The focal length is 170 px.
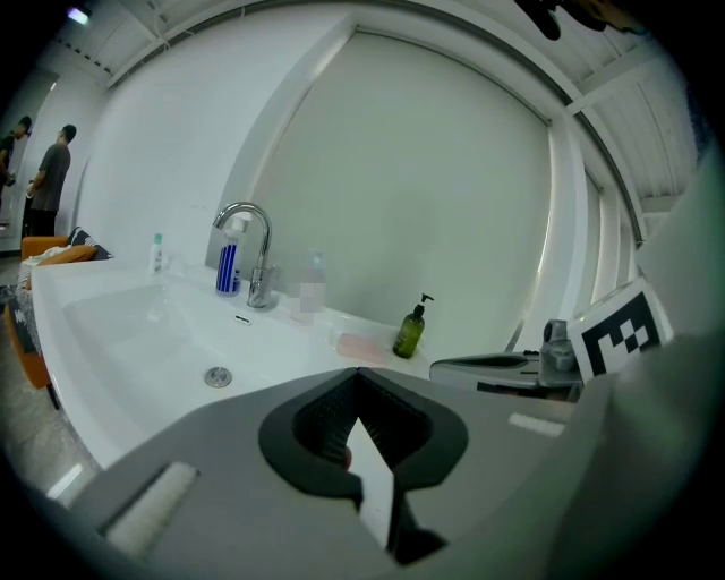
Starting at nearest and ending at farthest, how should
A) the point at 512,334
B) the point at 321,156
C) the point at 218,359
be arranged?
the point at 218,359, the point at 321,156, the point at 512,334

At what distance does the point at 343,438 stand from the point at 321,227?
66.5 cm

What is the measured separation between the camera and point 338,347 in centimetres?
39.8

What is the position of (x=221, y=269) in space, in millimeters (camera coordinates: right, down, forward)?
(-365, -47, 386)

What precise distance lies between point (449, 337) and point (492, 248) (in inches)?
19.29

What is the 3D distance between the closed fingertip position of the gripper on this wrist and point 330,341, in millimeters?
314

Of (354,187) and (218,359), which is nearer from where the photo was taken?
(218,359)

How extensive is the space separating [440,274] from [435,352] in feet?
1.273

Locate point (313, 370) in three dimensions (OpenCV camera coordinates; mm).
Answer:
(-113, 213, 398)

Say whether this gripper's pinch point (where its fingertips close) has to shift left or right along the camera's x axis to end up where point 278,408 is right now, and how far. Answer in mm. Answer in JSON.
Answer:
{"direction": "left", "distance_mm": 41}

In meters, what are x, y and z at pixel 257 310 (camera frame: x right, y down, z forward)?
(-0.264, 0.065, 0.412)

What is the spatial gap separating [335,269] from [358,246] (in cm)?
12.8

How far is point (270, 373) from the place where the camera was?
0.386 m

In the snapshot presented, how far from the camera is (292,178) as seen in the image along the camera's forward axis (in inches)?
23.93

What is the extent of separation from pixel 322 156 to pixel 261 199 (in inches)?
12.21

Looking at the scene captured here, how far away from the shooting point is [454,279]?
71.9 centimetres

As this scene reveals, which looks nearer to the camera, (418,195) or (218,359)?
(218,359)

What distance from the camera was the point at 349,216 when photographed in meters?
0.647

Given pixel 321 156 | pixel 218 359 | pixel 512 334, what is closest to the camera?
pixel 218 359

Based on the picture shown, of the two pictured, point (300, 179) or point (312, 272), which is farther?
point (300, 179)

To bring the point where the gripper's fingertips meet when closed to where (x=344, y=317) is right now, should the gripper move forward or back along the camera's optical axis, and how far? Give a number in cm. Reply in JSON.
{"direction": "forward", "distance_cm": 38.6}

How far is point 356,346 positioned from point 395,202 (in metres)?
0.569

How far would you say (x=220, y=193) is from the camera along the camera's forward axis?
0.445 metres

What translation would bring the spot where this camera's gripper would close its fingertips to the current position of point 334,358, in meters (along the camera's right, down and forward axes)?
(-0.064, 0.123, 0.287)

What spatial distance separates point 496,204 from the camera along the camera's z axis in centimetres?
67.4

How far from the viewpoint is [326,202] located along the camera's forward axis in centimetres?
63.3

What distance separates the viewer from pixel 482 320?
0.767m
